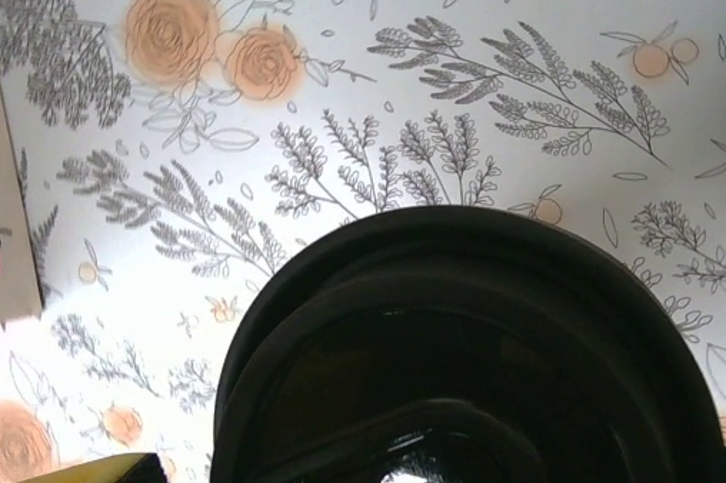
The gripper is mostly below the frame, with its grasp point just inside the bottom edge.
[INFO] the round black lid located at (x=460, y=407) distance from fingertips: 14 millimetres
